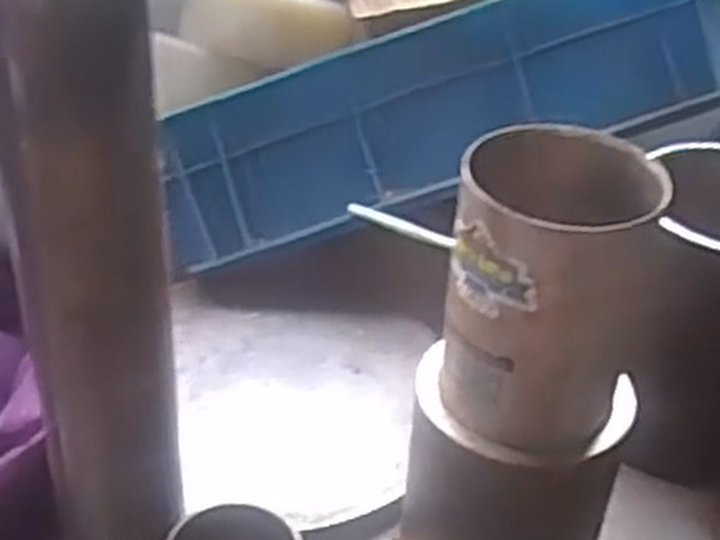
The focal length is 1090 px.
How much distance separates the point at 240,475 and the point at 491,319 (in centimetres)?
24.7

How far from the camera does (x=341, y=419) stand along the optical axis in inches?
28.50

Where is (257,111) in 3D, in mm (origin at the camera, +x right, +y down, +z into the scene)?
(-72, -110, 782)

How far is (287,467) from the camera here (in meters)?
0.684

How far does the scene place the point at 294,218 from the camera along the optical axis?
0.806 meters

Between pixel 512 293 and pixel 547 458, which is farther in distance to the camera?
pixel 547 458

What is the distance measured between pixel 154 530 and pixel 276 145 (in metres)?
0.332

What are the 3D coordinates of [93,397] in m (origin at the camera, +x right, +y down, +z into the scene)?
(-0.123, 0.059, 0.503)

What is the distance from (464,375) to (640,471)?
23.7cm

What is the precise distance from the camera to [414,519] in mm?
605

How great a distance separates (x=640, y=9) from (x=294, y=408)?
37.5 cm

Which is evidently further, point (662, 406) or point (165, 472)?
point (662, 406)

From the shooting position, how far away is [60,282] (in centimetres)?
46.1

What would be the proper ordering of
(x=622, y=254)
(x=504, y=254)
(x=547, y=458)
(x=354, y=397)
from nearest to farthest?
1. (x=504, y=254)
2. (x=547, y=458)
3. (x=622, y=254)
4. (x=354, y=397)

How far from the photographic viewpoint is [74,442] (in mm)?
521

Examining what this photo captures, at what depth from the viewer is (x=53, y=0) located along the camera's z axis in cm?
39.9

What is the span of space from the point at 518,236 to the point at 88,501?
25.0 centimetres

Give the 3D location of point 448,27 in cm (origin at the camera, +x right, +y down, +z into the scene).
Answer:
(6.3, -17.0, 78.3)

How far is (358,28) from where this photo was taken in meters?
0.836

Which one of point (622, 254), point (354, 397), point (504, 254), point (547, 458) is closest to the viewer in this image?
point (504, 254)

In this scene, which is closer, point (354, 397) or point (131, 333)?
point (131, 333)

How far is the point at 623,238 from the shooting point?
0.661 meters

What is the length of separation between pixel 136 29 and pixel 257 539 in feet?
0.855
